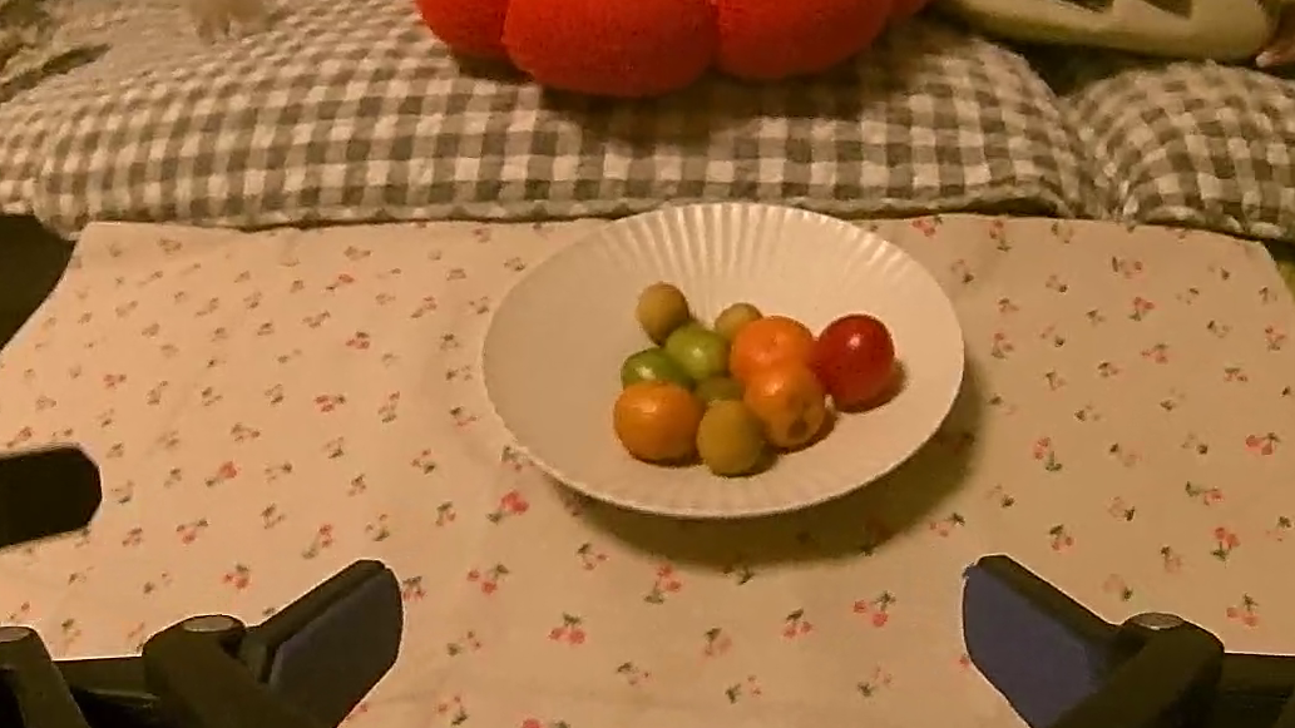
(1) Assess: is the red fruit @ (854, 357) too wide for a finger spread of 7 cm? Yes or no?
Solution: no
(2) Someone wants to drag the cherry-print cloth @ (282, 409) to the white ribbed plate @ (560, 335). Do they drag it right or left in the picture?
Solution: right
(3) Considering the location of the red fruit @ (854, 357), what displacement along the camera's left/right, up/down and forward/back would the cherry-print cloth @ (282, 409) need to reach it? Measure in centimeters. No need to be exact.
Solution: right: 28 cm, up: 3 cm, back: 6 cm
